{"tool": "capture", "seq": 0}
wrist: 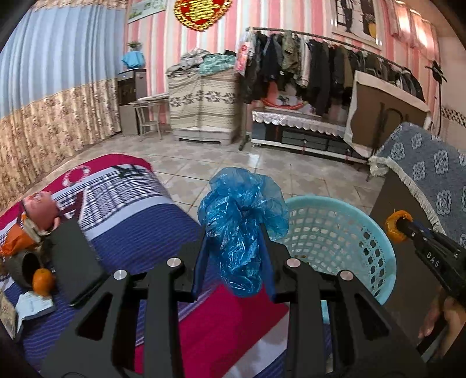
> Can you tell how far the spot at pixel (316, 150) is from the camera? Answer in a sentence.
The spot at pixel (316, 150) has a depth from the camera of 5.9 ft.
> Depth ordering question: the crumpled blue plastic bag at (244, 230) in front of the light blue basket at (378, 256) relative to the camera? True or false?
True
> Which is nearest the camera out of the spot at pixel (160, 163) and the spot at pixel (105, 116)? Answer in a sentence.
Out of the spot at pixel (160, 163) and the spot at pixel (105, 116), closest to the camera is the spot at pixel (160, 163).
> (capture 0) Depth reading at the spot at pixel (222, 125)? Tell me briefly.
The spot at pixel (222, 125) sits 6.1 ft from the camera.
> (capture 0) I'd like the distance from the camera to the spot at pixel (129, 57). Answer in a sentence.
Seen from the camera, the spot at pixel (129, 57) lies at a depth of 5.9 ft.
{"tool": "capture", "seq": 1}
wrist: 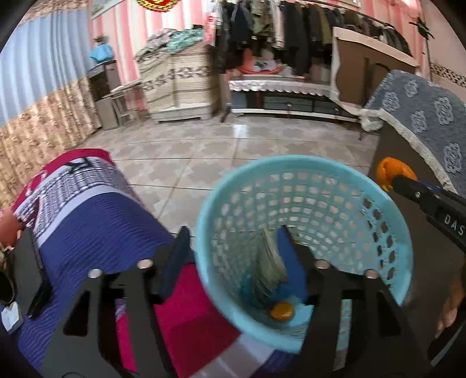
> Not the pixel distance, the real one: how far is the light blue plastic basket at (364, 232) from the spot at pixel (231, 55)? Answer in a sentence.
In the real scene, the light blue plastic basket at (364, 232) and the spot at pixel (231, 55) are separated by 5.6 ft, point to point.
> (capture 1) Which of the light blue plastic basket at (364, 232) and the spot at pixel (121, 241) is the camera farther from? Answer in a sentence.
Comparing the light blue plastic basket at (364, 232) with the spot at pixel (121, 241), the object at greater depth is the light blue plastic basket at (364, 232).
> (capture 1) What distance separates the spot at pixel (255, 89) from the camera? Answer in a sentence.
From the lens, the spot at pixel (255, 89) is about 5.2 ft away.
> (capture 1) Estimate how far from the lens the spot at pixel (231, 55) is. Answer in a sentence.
In camera coordinates, the spot at pixel (231, 55) has a depth of 4.4 ft.
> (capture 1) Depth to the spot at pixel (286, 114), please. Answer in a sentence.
Looking through the camera, the spot at pixel (286, 114) is about 5.7 ft away.
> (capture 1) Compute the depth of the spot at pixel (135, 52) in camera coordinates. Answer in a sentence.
From where the picture was taken, the spot at pixel (135, 52) is about 5.5 ft away.
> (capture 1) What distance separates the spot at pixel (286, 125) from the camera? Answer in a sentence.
The z-distance from the camera to the spot at pixel (286, 125) is 5.2 ft.
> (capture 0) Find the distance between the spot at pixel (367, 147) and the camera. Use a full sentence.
The distance from the camera to the spot at pixel (367, 147) comes out to 4.6 ft.
